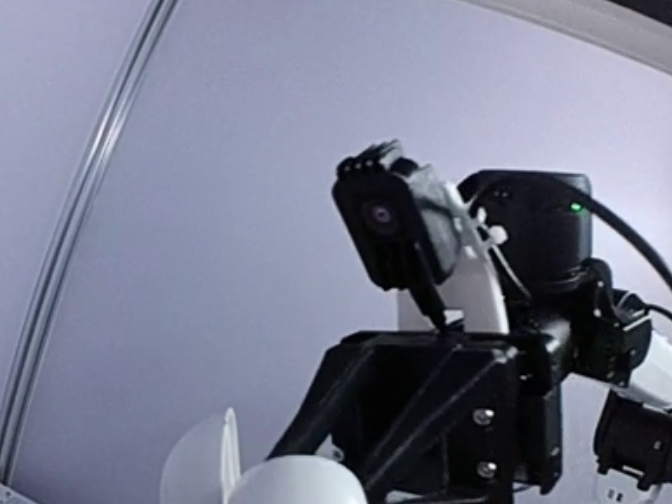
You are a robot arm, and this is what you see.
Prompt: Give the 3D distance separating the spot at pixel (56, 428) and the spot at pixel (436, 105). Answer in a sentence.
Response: The Euclidean distance from the spot at pixel (56, 428) to the spot at pixel (436, 105) measures 737 millimetres.

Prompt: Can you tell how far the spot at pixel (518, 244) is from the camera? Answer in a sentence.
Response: The image puts the spot at pixel (518, 244) at a depth of 285 millimetres.

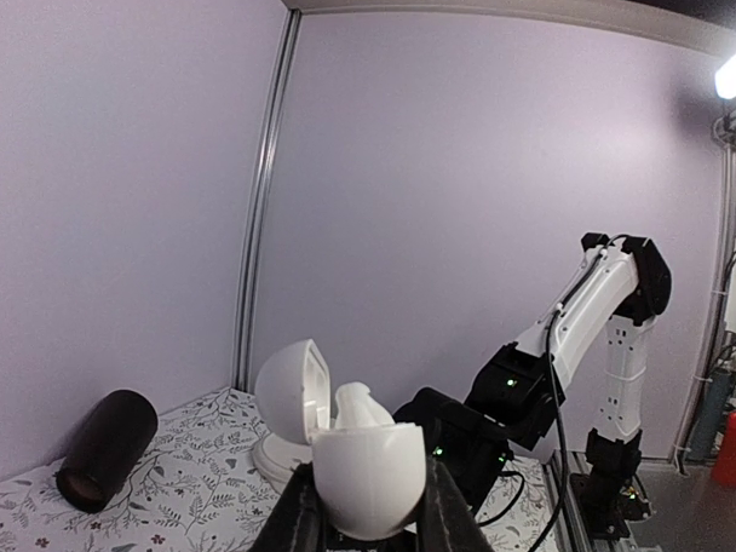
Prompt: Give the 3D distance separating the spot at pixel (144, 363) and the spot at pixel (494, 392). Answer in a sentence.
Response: The Euclidean distance from the spot at pixel (144, 363) to the spot at pixel (494, 392) measures 584 millimetres.

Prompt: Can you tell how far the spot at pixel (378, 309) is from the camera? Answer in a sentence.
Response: The image puts the spot at pixel (378, 309) at a depth of 858 millimetres.

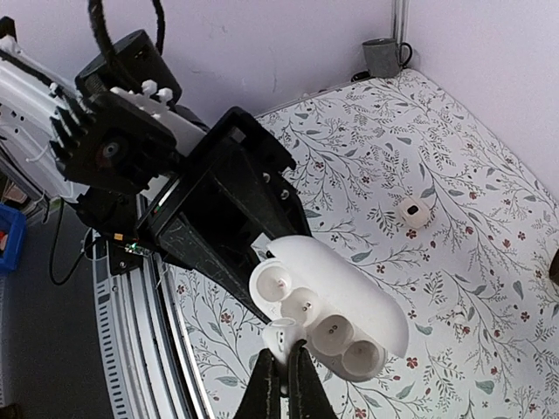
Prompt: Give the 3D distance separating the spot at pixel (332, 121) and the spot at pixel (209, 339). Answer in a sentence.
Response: The Euclidean distance from the spot at pixel (332, 121) to the spot at pixel (209, 339) measures 477 millimetres.

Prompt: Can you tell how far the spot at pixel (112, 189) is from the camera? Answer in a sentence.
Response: The image puts the spot at pixel (112, 189) at a depth of 115 millimetres.

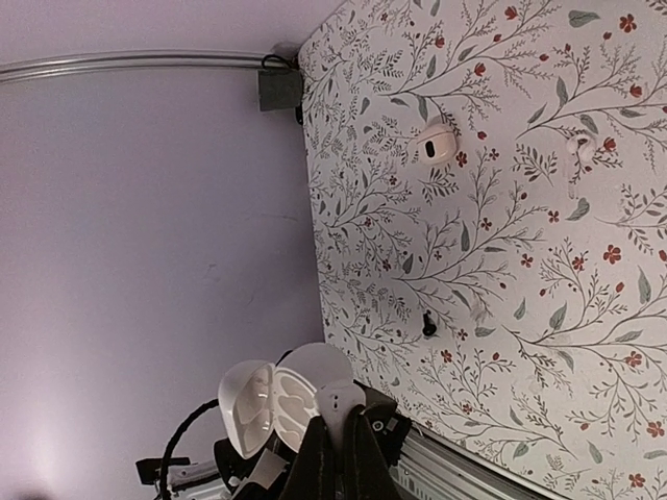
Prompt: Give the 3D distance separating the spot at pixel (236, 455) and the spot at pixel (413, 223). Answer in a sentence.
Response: The Euclidean distance from the spot at pixel (236, 455) to the spot at pixel (413, 223) measures 351 millimetres.

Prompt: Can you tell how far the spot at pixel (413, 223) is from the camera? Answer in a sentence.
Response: The image puts the spot at pixel (413, 223) at a depth of 467 millimetres.

